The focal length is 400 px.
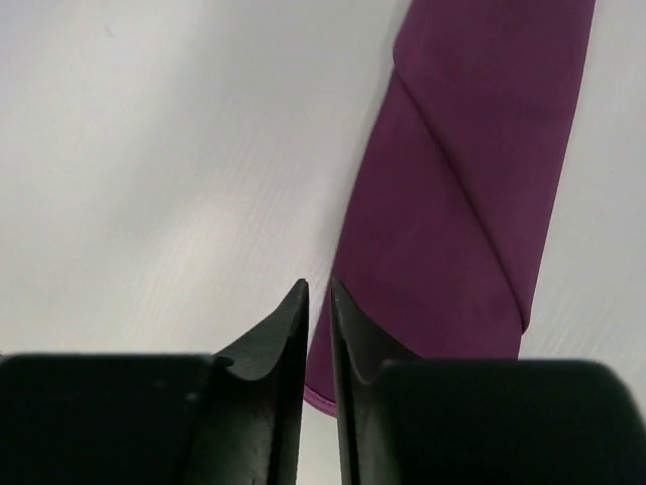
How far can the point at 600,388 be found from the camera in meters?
0.032

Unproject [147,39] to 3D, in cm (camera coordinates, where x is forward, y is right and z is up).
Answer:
(21.8, -9.8, 11.2)

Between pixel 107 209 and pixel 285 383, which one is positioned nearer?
pixel 285 383

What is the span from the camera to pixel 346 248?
0.205 metres

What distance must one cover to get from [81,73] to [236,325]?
17.1cm

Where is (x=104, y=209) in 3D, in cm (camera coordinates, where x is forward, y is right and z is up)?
(23.4, -13.1, 1.9)

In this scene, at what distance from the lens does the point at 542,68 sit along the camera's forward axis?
17.8 cm

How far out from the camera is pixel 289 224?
21.8cm

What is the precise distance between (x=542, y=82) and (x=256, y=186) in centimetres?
14.9

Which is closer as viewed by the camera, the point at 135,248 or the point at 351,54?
the point at 351,54

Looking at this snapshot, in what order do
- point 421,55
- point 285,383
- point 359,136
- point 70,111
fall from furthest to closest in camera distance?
point 70,111 → point 359,136 → point 421,55 → point 285,383

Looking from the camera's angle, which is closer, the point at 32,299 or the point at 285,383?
the point at 285,383

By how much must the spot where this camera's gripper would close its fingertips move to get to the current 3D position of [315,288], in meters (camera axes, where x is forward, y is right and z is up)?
(0.071, -0.002, -0.008)

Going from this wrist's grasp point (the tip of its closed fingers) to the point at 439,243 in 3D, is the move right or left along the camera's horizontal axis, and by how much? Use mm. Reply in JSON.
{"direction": "right", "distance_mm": 59}

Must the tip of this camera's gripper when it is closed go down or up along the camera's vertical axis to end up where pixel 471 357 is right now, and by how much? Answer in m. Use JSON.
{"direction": "down", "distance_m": 0.040}

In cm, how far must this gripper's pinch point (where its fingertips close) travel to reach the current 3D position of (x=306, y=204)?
7.7

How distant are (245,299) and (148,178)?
0.090m

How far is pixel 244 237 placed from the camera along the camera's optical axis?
0.223 m

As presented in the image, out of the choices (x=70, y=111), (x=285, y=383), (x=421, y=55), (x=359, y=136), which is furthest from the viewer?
(x=70, y=111)

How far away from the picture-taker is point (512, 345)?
0.658ft

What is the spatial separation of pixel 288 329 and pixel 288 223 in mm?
127

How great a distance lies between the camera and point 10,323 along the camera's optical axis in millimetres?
254

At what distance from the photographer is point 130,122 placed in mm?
225

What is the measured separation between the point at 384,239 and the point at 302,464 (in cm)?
14.5

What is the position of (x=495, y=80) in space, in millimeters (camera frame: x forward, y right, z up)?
(179, 78, 74)

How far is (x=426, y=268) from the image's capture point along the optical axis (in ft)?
0.637

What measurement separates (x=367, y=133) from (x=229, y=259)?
0.339 feet
